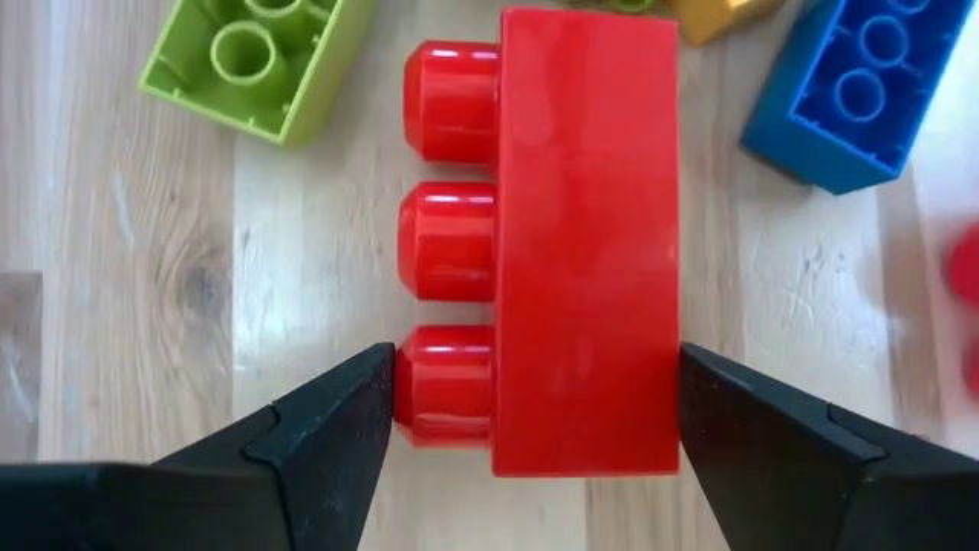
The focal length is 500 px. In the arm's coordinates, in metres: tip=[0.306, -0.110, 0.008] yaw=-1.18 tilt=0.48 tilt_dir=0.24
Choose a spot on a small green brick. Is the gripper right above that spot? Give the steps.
Small green brick: at (253, 55)
Spot straight below the gripper: (538, 366)
Error right in the image ≈ -0.063 m
Error up in the image ≈ 0.068 m
Image right, in the arm's axes = (cos(yaw), sin(yaw)) = (cos(-1.18), sin(-1.18)) = (0.381, -0.925)
Image up, in the arm's axes = (-sin(yaw), cos(yaw)) = (0.925, 0.381)
Move = error right × image right + error up × image up = -0.063 × (0.381, -0.925) + 0.068 × (0.925, 0.381) = (0.039, 0.084) m
Target = tip + move = (0.306, -0.110) + (0.039, 0.084) = (0.345, -0.026) m
Length of the move = √(0.039² + 0.084²) = 0.093 m
Lined up (within 0.02 m)? 0.093 ≥ 0.02, so no
